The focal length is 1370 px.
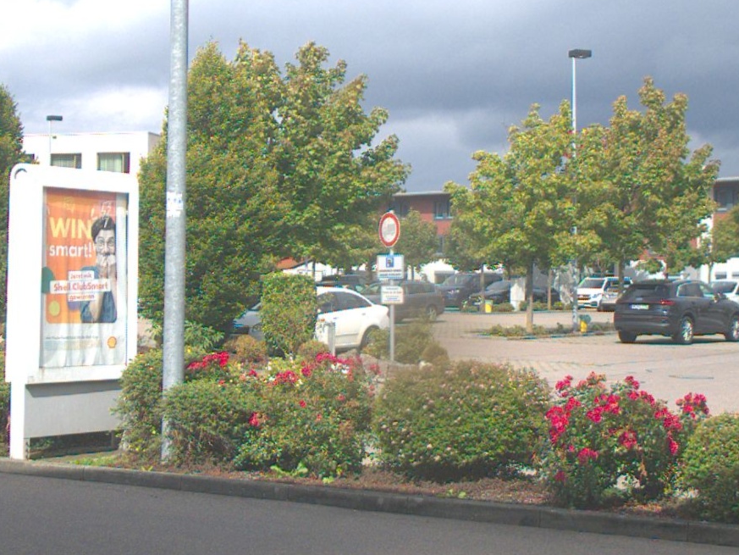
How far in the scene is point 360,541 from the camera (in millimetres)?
8620

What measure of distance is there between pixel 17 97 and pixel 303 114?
746 centimetres

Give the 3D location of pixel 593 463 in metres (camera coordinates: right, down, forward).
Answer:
(1.52, 1.20, 9.43)

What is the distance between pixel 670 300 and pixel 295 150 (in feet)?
37.1

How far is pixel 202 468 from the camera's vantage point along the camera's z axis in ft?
37.5

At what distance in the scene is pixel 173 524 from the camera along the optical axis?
920 cm

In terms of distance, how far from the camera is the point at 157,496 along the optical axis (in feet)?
34.0

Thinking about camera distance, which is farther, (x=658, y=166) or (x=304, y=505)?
(x=658, y=166)

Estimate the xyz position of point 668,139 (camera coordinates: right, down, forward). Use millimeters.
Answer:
(9288, -4114, 43484)

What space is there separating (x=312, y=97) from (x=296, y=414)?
21.1m

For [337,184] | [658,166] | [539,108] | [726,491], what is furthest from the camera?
[658,166]

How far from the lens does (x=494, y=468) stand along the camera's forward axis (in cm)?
1072

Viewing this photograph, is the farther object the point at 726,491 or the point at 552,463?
the point at 552,463

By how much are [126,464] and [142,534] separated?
2.92 metres

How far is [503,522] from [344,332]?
20.6m

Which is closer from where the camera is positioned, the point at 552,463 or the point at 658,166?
the point at 552,463

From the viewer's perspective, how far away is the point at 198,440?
11542mm

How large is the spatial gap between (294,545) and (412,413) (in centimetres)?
215

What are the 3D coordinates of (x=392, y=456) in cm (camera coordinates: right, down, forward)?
(18, 132, 1064)

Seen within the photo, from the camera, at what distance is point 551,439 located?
977 cm

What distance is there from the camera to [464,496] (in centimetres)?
996

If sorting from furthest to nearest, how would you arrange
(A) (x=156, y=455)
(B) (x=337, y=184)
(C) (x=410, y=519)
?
(B) (x=337, y=184) → (A) (x=156, y=455) → (C) (x=410, y=519)

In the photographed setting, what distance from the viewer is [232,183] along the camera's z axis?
86.0 feet
